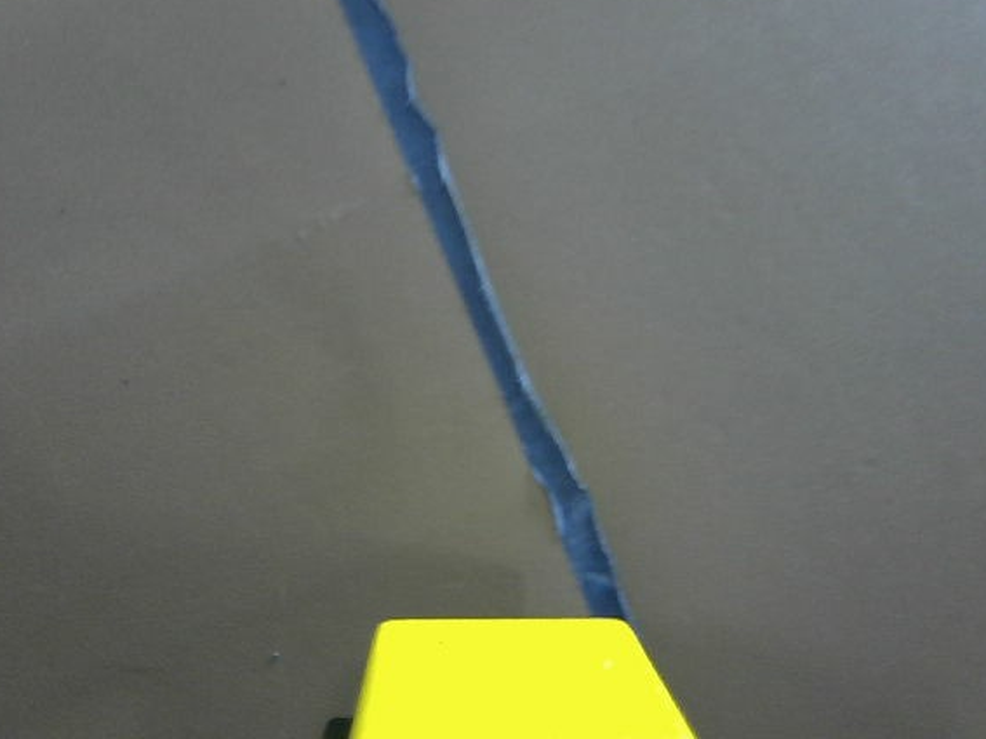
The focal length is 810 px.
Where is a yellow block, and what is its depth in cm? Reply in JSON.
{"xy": [444, 679], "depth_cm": 14.2}
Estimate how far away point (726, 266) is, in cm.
18.6
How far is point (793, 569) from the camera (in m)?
0.19
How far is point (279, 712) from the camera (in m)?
0.18
